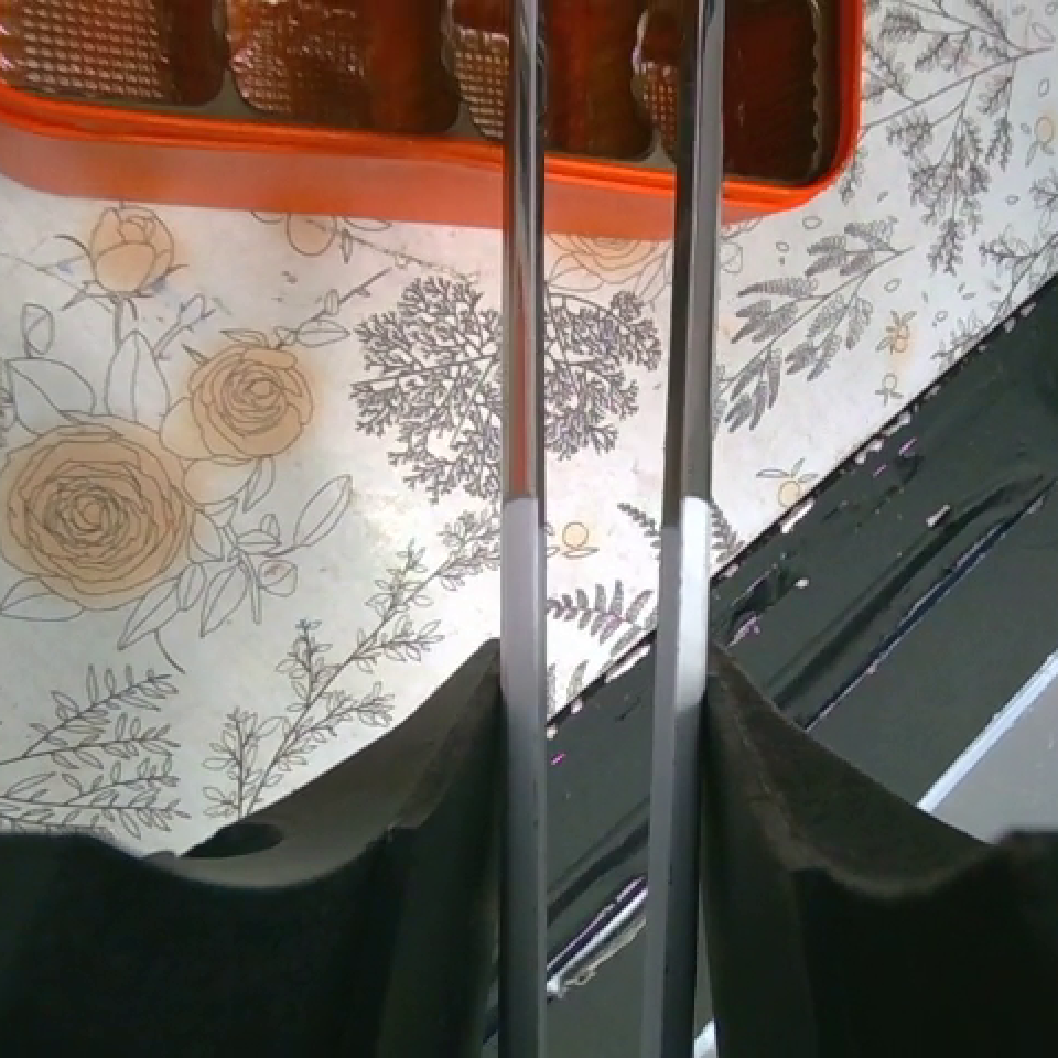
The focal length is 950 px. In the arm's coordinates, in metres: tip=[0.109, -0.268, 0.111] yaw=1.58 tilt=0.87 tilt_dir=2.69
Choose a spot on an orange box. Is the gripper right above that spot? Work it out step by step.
Orange box: pixel (80, 148)
Going straight down, the gripper lands at: (411, 567)
Error right in the image ≈ -0.070 m
Error up in the image ≈ 0.083 m
Image right, in the arm's axes = (cos(yaw), sin(yaw)) = (cos(1.58), sin(1.58)) = (-0.009, 1.000)
Image up, in the arm's axes = (-sin(yaw), cos(yaw)) = (-1.000, -0.009)
Move = error right × image right + error up × image up = -0.070 × (-0.009, 1.000) + 0.083 × (-1.000, -0.009) = (-0.082, -0.071) m
Target = tip + move = (0.109, -0.268) + (-0.082, -0.071) = (0.027, -0.339) m
Length of the move = √((-0.082)² + (-0.071)²) = 0.108 m
Lined up (within 0.02 m)? 0.108 ≥ 0.02, so no
